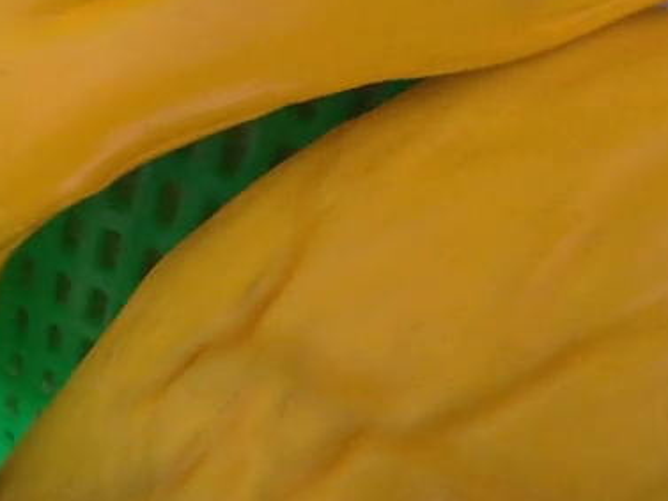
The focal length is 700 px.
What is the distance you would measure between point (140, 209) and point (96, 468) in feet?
0.13

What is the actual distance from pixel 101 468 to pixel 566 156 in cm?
6.0

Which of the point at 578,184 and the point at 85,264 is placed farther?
the point at 85,264

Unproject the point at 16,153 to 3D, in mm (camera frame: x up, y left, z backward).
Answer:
(12, 38, -78)

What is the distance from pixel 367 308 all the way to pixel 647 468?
0.094 feet

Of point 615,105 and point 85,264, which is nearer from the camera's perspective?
point 615,105

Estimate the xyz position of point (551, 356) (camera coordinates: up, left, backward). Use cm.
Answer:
(-1.0, -2.0, -7.0)

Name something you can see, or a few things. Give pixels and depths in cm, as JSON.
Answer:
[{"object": "banana", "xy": [419, 399], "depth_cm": 7.1}]

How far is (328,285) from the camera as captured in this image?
0.07 meters

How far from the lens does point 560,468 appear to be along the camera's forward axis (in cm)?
6.9

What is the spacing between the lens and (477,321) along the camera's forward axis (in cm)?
7.1

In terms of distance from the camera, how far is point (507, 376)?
0.231 feet

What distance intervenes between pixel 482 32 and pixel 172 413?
52mm

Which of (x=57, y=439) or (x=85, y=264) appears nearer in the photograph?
(x=57, y=439)

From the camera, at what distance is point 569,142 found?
7.2cm

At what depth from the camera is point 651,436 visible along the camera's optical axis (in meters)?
0.07

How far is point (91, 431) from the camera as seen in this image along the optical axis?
0.08m

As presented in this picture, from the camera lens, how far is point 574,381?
6.9 centimetres
